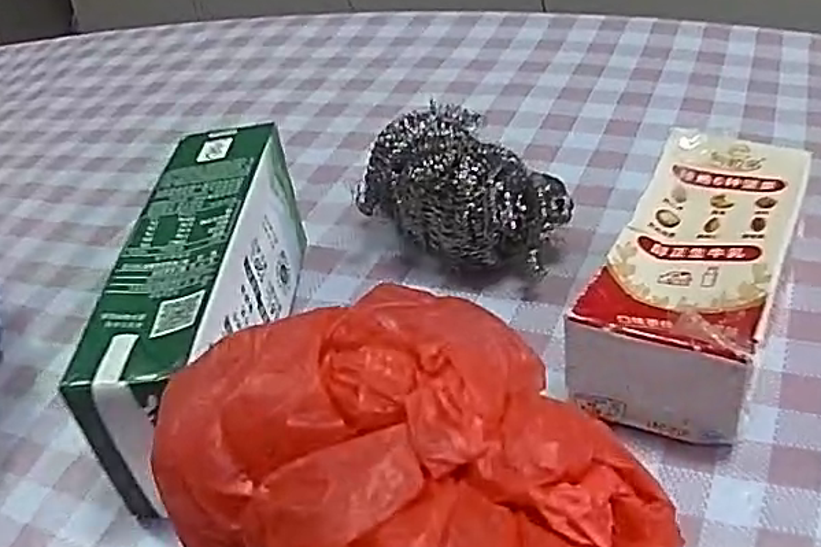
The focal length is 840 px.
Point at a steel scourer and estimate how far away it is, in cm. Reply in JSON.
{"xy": [462, 199], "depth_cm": 26.8}
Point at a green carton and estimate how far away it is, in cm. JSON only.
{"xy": [202, 281], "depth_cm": 21.7}
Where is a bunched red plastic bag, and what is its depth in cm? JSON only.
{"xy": [435, 528], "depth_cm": 9.6}
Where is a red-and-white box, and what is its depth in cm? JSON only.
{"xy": [688, 281], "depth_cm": 22.0}
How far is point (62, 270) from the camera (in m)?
0.332
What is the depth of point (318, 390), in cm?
11.0
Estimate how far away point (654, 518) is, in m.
0.106
